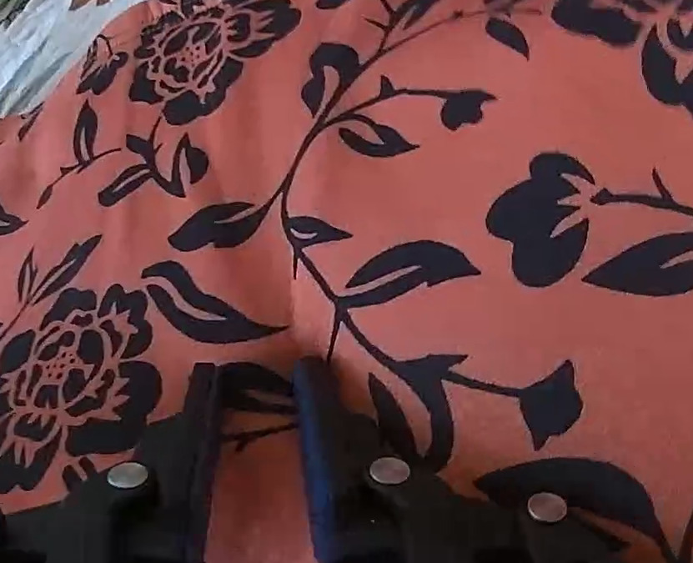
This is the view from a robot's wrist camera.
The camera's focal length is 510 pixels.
Operator: Next, the distance between point 361,538 and the spot at pixel 496,153.
Robot: 87 millimeters
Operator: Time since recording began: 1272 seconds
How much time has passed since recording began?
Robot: 1272 seconds have passed since recording began.
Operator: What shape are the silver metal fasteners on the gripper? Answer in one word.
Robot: Round
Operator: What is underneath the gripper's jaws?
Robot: A reddish-orange cloth with a dark floral pattern is under the gripper's jaws.
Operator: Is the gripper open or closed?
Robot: The gripper is open, with a gap between its two jaws.
